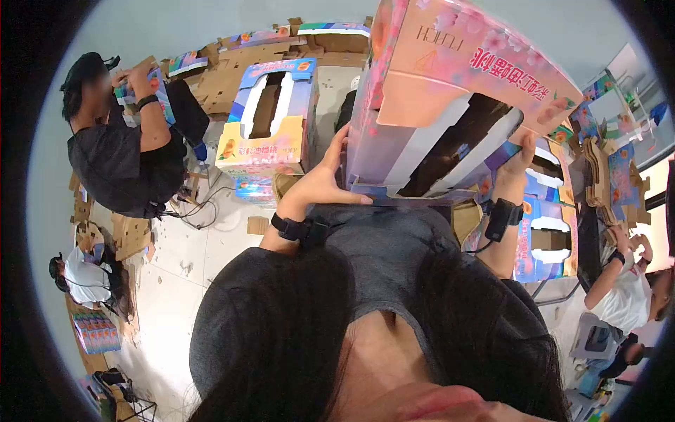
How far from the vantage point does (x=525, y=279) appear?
42.9cm

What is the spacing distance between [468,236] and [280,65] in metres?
0.761

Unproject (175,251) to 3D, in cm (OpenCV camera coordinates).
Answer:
(-98.8, 23.4, 86.3)

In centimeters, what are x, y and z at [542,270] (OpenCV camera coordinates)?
(55.6, 18.2, 43.7)

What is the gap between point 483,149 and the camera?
254mm

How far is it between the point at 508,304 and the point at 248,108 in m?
0.729

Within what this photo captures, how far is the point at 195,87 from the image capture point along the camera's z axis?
111.4cm

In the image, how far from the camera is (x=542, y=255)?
1.463 feet

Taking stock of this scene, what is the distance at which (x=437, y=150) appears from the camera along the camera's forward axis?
417mm

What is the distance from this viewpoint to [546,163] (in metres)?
0.642

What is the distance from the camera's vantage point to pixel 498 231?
28.8 cm

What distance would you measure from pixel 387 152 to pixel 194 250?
1109 millimetres

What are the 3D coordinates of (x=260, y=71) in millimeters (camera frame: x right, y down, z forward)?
(-310, -452, 553)

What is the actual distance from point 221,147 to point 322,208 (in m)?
0.344

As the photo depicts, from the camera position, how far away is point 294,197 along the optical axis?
34.7 centimetres

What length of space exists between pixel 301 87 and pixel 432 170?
44.2cm

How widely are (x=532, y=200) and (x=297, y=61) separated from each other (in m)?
0.858

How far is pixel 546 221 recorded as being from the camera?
47.1 cm
